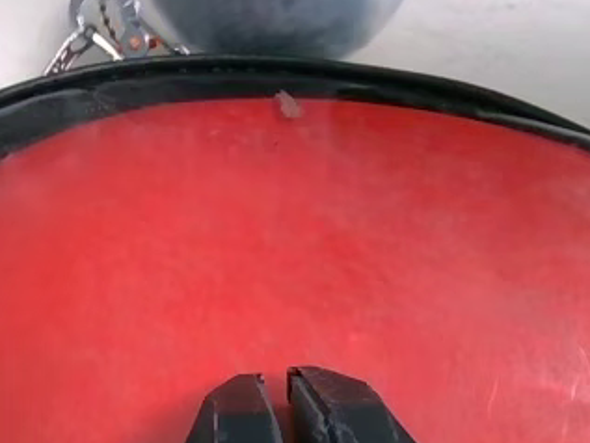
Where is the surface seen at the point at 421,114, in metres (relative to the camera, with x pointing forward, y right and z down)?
(0.150, 0.024, -0.020)

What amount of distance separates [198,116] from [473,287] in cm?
6.1

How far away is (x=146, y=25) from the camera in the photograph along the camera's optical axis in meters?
0.186

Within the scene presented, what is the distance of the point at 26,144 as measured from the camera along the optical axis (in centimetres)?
13.7

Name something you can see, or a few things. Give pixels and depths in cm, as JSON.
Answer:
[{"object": "table tennis paddle", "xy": [36, 369], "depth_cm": 10.4}]

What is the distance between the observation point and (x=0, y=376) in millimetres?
102

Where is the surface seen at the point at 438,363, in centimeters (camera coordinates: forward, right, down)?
(11.3, 2.2, 2.2)

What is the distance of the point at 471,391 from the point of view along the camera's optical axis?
0.361 ft

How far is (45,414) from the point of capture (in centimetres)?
9.9

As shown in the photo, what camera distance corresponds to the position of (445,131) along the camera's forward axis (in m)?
0.148

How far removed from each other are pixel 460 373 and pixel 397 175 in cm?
4.3

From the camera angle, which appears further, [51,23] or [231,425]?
[51,23]

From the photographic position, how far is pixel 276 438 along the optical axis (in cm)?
7.8

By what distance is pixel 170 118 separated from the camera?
145 mm

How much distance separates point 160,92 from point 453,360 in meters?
0.077

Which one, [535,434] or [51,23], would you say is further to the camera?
[51,23]

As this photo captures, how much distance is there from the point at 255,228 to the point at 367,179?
2.4 cm

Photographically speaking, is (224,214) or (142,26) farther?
(142,26)
